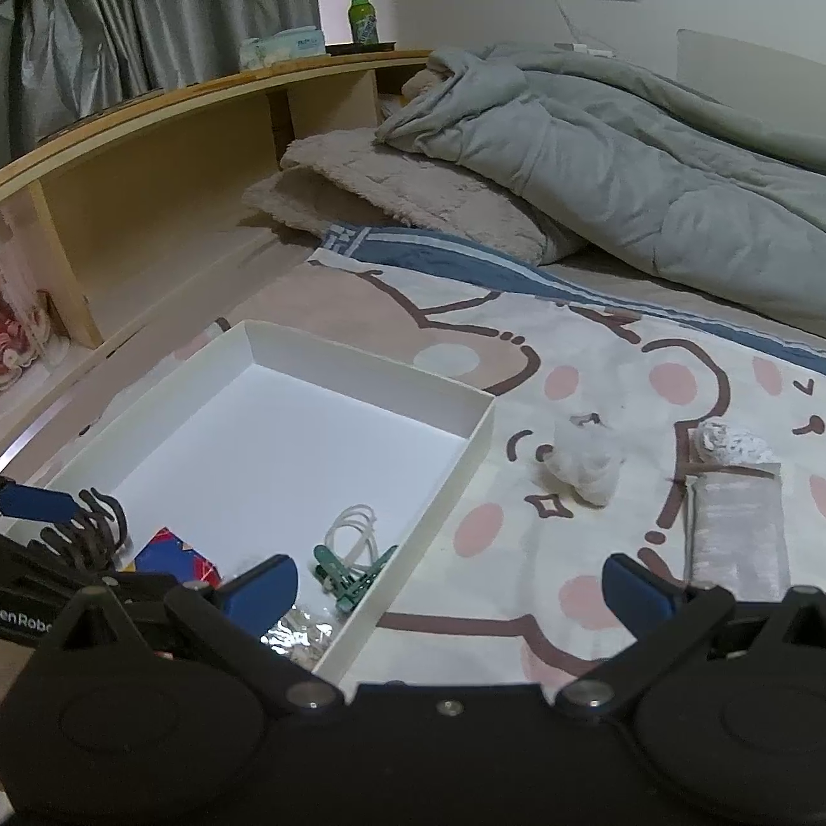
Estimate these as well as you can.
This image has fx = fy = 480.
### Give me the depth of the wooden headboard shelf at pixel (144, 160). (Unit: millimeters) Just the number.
622

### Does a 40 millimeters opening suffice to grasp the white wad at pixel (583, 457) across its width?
no

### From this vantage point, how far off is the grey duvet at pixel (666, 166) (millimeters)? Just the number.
545

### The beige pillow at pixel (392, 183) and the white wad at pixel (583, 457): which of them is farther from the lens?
beige pillow

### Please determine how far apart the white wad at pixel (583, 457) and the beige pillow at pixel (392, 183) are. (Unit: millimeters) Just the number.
467

